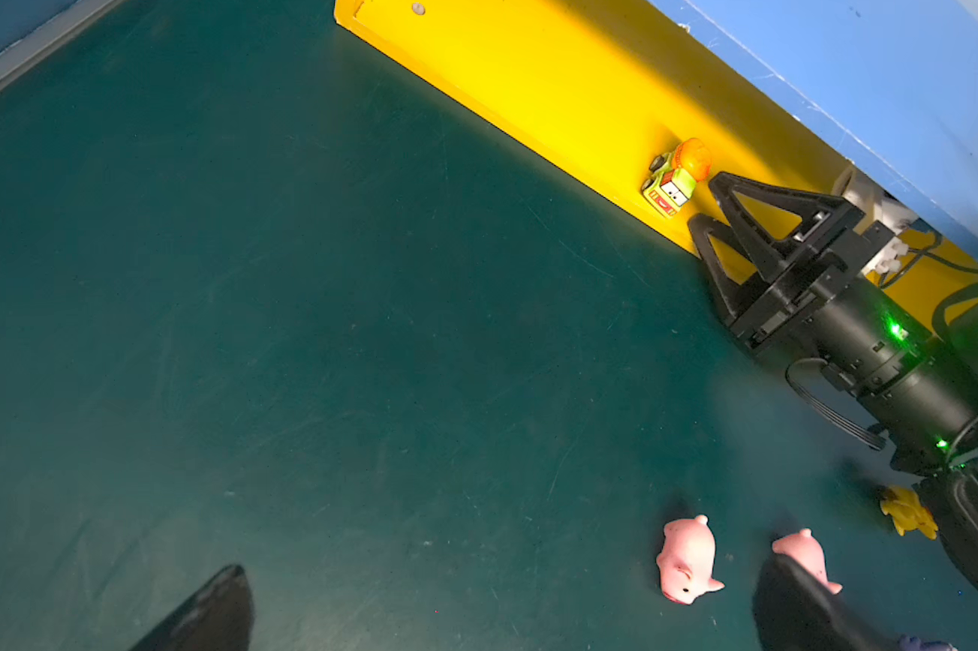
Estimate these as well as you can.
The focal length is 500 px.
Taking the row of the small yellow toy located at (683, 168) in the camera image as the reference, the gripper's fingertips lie below it.
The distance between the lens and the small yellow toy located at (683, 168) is 13.9 in.
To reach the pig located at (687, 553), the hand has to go right.
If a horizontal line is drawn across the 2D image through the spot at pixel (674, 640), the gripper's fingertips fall above it.
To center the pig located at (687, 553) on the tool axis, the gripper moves 4.4 in to the right and 7.2 in down.
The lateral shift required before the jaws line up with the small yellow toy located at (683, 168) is 5.0 in to the right.
